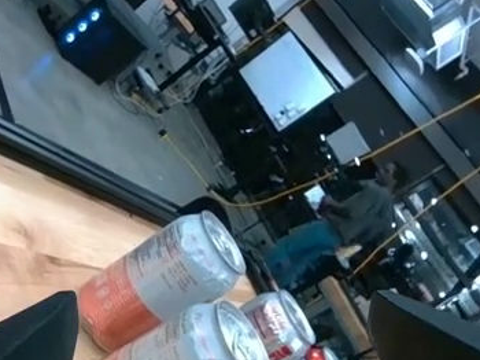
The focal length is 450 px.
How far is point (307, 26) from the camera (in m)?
3.87
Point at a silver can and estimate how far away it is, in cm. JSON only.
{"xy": [276, 313], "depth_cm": 37.5}
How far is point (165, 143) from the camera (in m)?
3.57
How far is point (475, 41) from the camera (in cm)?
350.8
